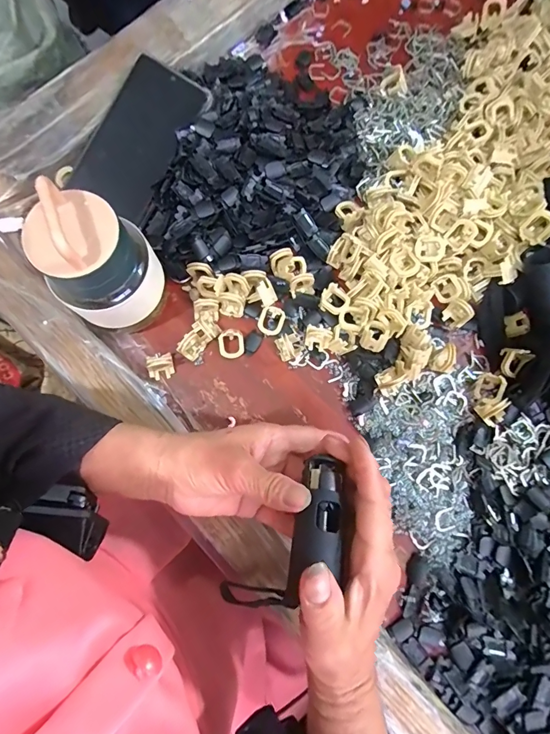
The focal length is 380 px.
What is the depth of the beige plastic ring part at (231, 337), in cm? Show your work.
Edge pixels: (231, 328), (231, 359)
Real size ≈ 2.7 cm
Apparent size = 359 - 328 = 31 px
Distance from the camera = focal length · real size / apparent size = 380 · 2.7 / 31 = 33.1 cm
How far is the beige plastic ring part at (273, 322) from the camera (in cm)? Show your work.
Edge pixels: (271, 305), (271, 336)
Real size ≈ 2.7 cm
Apparent size = 336 - 305 = 31 px
Distance from the camera = focal length · real size / apparent size = 380 · 2.7 / 31 = 33.1 cm
